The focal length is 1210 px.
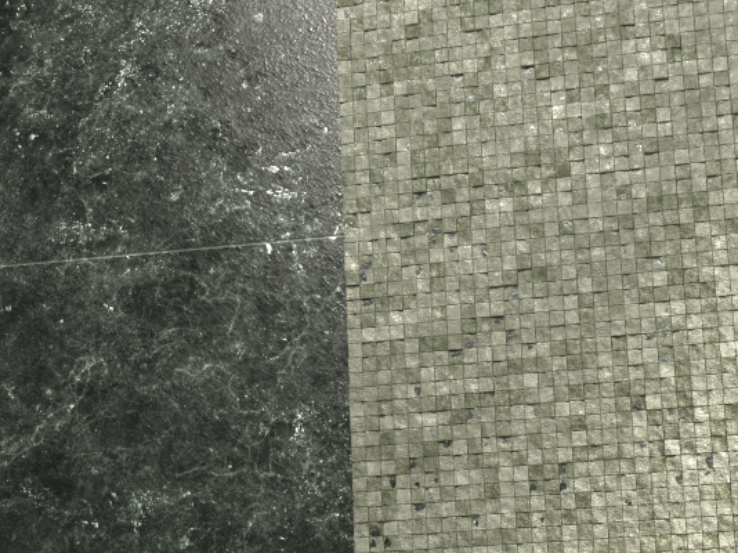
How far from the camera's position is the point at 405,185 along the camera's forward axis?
5.63 ft

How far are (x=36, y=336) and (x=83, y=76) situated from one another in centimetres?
39

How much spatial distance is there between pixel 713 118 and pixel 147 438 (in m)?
0.91

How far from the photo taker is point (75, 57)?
194 centimetres

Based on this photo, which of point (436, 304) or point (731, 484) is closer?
point (731, 484)

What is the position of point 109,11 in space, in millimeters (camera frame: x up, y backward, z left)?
(392, -1929, 375)

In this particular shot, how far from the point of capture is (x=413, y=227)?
5.59ft

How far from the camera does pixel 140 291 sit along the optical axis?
183cm

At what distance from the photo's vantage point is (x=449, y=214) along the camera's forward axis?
66.4 inches

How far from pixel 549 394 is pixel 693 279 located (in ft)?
0.80

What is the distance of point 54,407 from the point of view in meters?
1.84

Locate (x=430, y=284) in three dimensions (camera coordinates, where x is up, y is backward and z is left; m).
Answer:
(-0.01, -1.68, -0.09)

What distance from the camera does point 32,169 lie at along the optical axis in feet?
6.31

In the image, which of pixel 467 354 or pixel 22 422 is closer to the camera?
pixel 467 354

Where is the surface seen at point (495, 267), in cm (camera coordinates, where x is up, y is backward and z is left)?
(1, -165, -17)

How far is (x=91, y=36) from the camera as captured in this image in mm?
1931

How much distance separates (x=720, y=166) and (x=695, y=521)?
473mm

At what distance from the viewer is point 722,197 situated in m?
1.56

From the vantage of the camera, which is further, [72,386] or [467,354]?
[72,386]

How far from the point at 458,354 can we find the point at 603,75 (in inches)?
17.0

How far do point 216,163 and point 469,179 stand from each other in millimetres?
380

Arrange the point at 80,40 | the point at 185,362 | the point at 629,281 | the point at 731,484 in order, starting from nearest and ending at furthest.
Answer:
the point at 731,484 < the point at 629,281 < the point at 185,362 < the point at 80,40

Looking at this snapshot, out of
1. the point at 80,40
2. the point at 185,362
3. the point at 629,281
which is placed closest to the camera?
the point at 629,281
